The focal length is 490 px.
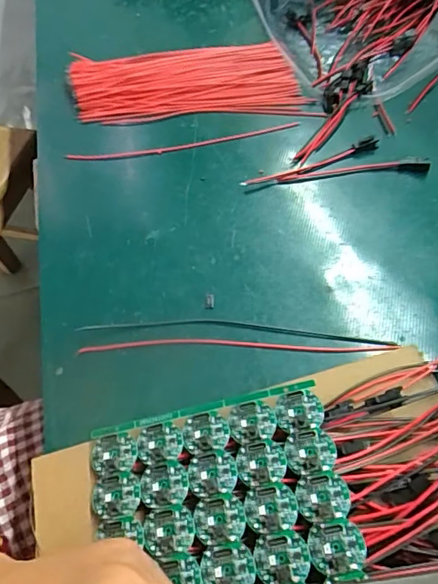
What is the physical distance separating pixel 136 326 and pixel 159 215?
0.084 meters

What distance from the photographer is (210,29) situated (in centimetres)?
47.3

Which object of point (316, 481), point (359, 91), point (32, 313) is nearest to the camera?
point (316, 481)

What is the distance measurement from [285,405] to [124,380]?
0.295ft

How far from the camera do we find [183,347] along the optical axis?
27.5cm

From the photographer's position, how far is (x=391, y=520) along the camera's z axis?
202 millimetres

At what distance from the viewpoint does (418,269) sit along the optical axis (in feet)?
0.950

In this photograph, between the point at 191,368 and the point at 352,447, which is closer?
the point at 352,447

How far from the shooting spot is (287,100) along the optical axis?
0.382 meters

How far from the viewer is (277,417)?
0.229 m

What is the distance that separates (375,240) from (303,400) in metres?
0.124

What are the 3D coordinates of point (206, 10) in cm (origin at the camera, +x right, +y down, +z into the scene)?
(-1.2, -27.5, 47.3)

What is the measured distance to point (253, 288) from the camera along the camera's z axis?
0.958ft

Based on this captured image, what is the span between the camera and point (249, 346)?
27.2 centimetres

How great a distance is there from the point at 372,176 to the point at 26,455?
0.307 metres

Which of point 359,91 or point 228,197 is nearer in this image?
point 228,197

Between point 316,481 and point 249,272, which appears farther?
point 249,272

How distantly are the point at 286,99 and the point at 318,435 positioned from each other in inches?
10.57

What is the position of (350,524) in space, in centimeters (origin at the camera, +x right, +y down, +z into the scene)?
(5.3, 9.3, 20.1)

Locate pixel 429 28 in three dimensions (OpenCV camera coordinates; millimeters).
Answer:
(171, -215, 397)

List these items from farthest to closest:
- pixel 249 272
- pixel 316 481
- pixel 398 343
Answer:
pixel 249 272 → pixel 398 343 → pixel 316 481

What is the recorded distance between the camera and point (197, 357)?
0.892ft

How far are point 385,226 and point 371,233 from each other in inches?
0.44
